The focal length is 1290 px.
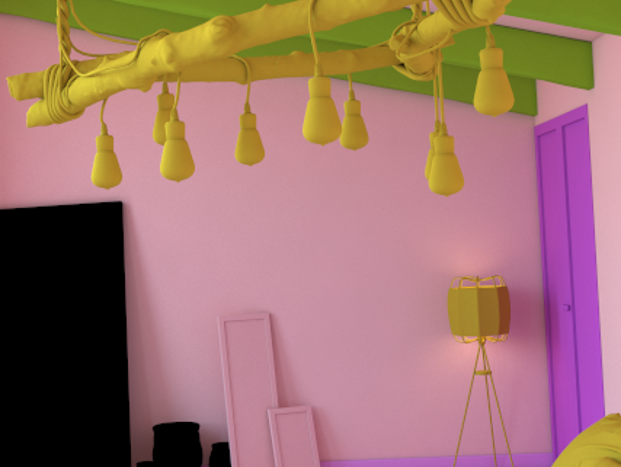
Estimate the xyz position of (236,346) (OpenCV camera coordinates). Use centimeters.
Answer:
(-57, 87, 984)

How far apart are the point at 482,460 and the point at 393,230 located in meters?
1.86

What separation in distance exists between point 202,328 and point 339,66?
571 centimetres

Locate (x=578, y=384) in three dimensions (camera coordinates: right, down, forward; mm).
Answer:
(1809, 1036, 9132)

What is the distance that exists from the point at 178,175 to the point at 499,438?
22.4 feet

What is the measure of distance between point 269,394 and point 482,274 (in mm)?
1852

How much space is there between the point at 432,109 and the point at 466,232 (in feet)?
3.16

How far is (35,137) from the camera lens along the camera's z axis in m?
9.97

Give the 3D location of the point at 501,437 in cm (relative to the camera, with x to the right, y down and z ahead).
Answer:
(143, 155, 1005)

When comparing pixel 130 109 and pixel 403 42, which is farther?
pixel 130 109

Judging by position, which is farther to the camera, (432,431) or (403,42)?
(432,431)

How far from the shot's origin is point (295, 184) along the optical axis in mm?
10015

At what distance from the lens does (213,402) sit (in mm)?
9995

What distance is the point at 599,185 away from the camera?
8194mm

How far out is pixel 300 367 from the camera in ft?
32.8

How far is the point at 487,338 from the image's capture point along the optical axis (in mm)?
9713

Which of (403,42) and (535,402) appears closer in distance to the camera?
(403,42)

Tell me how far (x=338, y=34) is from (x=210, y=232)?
7.91 feet

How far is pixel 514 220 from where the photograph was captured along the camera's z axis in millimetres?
10057

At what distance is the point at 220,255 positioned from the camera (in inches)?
394

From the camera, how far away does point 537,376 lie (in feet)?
33.0
